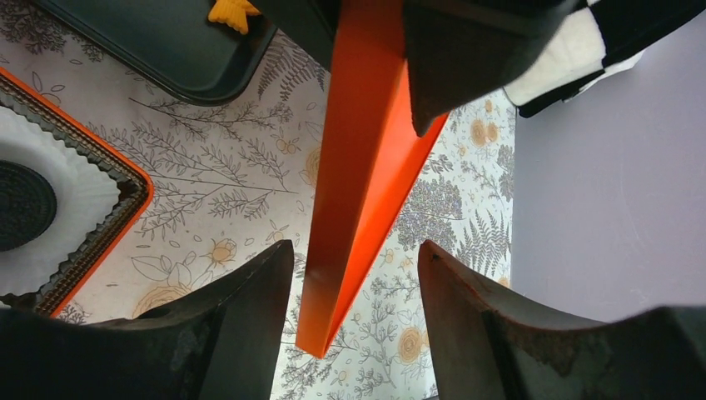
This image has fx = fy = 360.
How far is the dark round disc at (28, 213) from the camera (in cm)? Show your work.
Physical span ≈ 3.9 cm
Opposite edges: (28, 167), (28, 242)
Span in pixels = 242 − 167 = 75 px
Distance = focal length × physical span ÷ span in pixels = 360 × 3.9 ÷ 75 = 18.7 cm
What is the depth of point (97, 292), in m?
0.217
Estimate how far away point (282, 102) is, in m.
0.306
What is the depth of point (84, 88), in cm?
21.6
